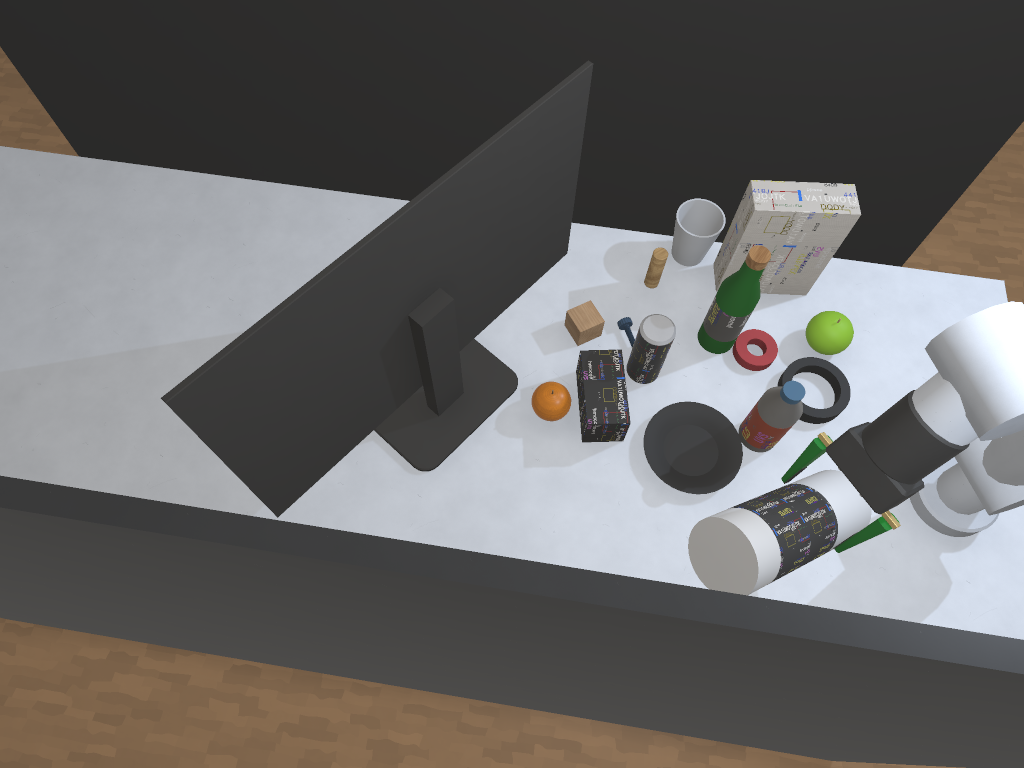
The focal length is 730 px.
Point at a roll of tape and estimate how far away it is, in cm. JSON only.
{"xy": [832, 378], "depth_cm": 116.5}
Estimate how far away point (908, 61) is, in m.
1.234
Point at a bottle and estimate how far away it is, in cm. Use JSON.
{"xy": [772, 416], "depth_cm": 102.5}
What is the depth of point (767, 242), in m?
1.126
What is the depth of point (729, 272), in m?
1.200
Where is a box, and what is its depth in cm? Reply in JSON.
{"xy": [602, 396], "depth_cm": 108.3}
